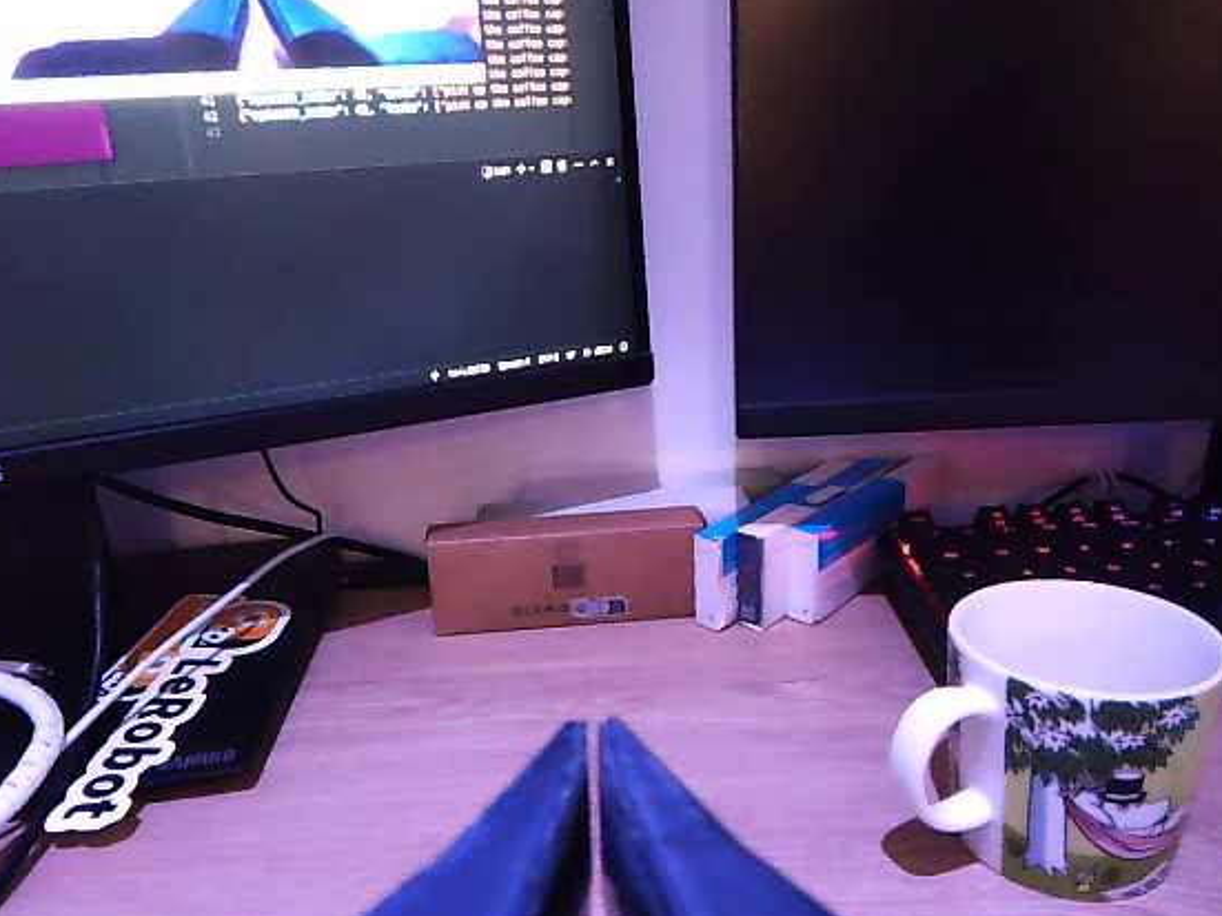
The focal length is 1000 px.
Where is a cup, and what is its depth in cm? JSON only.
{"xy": [1076, 741], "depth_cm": 29.8}
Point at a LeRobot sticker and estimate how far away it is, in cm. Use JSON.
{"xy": [169, 708], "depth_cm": 45.4}
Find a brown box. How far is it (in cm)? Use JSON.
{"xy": [562, 568], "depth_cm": 53.1}
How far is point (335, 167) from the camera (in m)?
0.430
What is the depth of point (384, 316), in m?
0.457
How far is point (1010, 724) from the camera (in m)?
0.310
